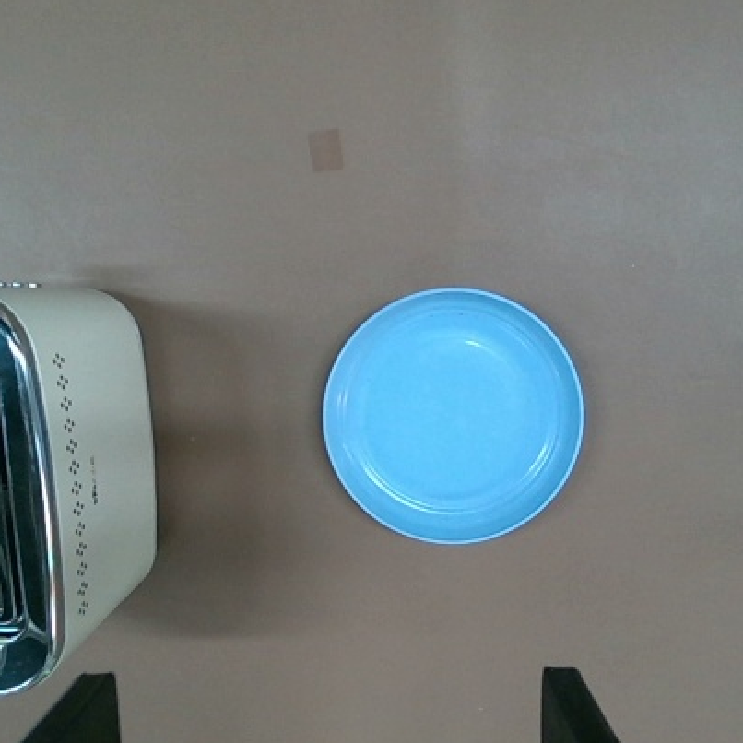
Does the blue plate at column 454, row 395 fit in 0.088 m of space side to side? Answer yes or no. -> no
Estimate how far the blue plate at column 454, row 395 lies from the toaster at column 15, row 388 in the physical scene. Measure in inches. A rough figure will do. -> 12
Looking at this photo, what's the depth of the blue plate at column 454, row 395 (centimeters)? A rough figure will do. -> 56
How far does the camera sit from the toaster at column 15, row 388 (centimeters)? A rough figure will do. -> 40
